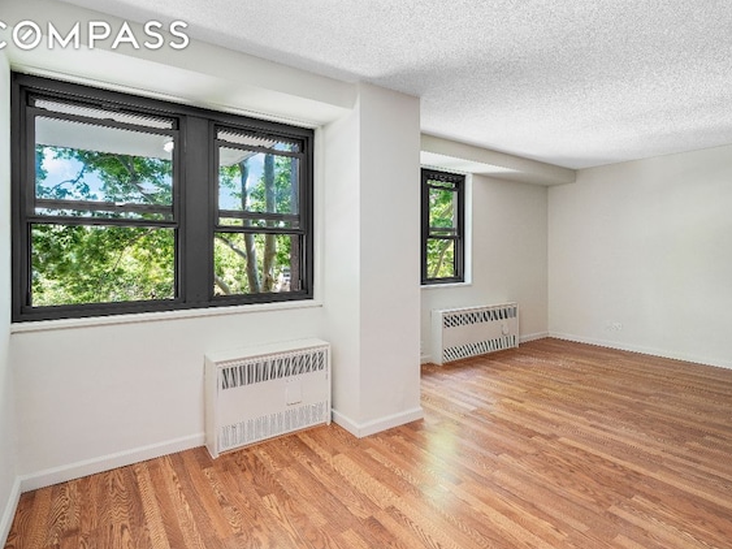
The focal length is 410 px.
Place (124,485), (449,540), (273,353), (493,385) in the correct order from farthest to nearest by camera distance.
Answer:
1. (493,385)
2. (273,353)
3. (124,485)
4. (449,540)

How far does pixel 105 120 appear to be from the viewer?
268 cm

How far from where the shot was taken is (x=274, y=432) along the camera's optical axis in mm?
2978

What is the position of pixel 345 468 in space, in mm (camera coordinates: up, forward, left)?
(-1218, 2572, 129)

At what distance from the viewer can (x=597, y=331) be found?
5.93 metres

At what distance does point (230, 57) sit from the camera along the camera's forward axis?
8.29ft

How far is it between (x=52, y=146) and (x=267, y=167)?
1379 mm

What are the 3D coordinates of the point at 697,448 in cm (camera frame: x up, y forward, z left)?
(-120, 281, -230)

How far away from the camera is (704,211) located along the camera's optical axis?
488cm

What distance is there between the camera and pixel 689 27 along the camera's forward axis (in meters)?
2.28

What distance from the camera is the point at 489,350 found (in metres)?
5.51

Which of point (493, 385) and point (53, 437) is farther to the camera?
point (493, 385)

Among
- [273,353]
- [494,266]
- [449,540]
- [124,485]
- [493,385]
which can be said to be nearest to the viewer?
[449,540]

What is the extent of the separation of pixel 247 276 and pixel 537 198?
16.0 ft

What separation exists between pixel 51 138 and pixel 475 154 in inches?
157

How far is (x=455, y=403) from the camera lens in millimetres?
3670

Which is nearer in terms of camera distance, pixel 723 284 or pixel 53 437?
pixel 53 437

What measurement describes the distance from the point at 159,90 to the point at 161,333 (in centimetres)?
158

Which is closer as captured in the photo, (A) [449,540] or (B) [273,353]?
(A) [449,540]

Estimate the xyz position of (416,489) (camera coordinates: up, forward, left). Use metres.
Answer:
(-1.22, 2.33, -0.29)

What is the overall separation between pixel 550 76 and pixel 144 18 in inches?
103

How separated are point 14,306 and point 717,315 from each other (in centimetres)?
666

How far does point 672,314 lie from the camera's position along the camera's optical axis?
5.18 m
